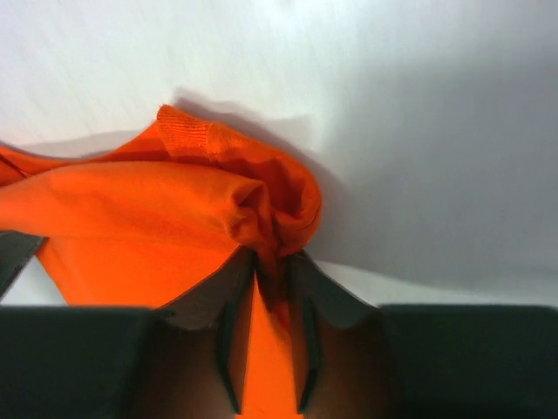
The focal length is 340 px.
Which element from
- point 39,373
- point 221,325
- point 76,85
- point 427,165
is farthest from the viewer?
point 76,85

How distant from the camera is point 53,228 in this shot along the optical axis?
0.674 ft

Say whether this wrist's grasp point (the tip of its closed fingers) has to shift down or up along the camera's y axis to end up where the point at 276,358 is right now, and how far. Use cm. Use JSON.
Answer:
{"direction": "down", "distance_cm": 5.4}

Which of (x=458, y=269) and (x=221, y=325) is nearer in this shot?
(x=221, y=325)

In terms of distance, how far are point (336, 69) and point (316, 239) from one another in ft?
0.228

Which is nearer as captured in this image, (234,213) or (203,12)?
(203,12)

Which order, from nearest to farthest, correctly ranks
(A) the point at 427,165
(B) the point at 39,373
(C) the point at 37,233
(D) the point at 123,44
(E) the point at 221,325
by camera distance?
1. (B) the point at 39,373
2. (E) the point at 221,325
3. (A) the point at 427,165
4. (D) the point at 123,44
5. (C) the point at 37,233

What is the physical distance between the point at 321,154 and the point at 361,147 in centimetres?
1.5

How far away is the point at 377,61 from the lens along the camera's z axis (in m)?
0.092

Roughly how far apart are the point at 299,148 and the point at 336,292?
5.4 centimetres

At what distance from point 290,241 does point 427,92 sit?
71 mm

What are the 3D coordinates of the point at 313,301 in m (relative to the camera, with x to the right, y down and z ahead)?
(0.009, 0.023, 0.083)

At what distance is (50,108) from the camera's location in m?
0.181

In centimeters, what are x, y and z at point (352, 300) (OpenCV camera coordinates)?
(1.8, 2.3, 8.4)

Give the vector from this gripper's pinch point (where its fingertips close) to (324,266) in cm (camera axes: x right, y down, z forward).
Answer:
(2.4, 0.7, 0.2)

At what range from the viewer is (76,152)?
0.639 ft

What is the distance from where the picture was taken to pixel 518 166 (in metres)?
0.091

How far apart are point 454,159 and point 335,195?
0.042 metres

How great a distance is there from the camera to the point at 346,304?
8.1 centimetres

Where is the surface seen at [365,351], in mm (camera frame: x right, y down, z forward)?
(9, 14, 35)

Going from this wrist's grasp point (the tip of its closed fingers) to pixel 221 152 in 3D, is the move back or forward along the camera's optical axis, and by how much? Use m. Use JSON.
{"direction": "back", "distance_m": 0.019}

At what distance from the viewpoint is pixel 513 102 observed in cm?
8.3

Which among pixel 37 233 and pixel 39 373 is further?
pixel 37 233

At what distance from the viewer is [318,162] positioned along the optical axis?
0.121 meters

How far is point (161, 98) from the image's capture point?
0.138m

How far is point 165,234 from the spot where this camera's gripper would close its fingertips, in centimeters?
5.6
